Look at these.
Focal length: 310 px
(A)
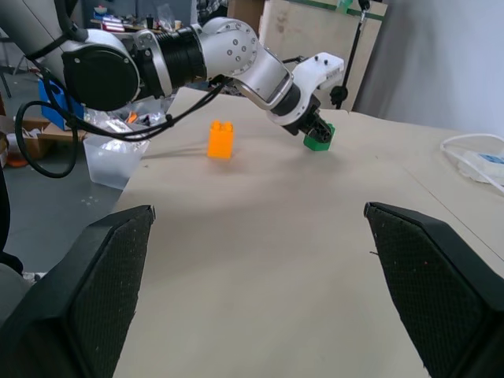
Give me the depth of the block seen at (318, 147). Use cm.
I'd estimate 48.6 centimeters.

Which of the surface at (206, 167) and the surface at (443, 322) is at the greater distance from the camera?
The farther one is the surface at (206, 167).

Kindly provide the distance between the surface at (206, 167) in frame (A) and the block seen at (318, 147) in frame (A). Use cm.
My estimate is 19.3 centimeters.

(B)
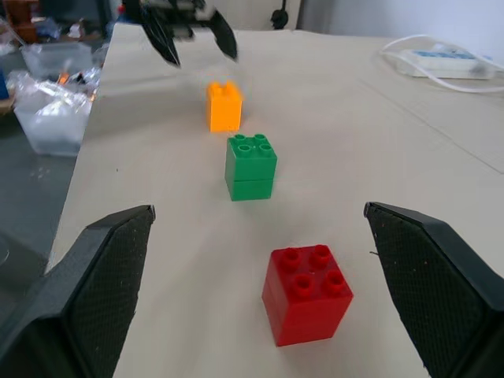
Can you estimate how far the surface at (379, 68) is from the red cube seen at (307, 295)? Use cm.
roughly 56.7 centimeters

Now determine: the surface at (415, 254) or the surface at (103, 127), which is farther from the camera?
It would be the surface at (103, 127).

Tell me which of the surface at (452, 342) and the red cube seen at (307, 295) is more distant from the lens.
The red cube seen at (307, 295) is further.

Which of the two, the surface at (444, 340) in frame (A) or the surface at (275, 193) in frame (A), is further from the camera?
It would be the surface at (275, 193) in frame (A).

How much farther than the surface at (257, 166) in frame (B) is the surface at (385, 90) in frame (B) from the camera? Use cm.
The surface at (385, 90) in frame (B) sits 25.8 centimeters further back.

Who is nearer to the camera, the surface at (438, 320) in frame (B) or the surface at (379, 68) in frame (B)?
the surface at (438, 320) in frame (B)

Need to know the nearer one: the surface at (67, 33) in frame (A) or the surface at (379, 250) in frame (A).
It looks like the surface at (379, 250) in frame (A) is nearer.

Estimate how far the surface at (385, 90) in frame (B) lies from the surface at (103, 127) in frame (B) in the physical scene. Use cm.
Estimated: 40.9 centimeters.

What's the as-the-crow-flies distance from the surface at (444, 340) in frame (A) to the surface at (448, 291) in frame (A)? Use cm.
Estimated: 1.1 centimeters.

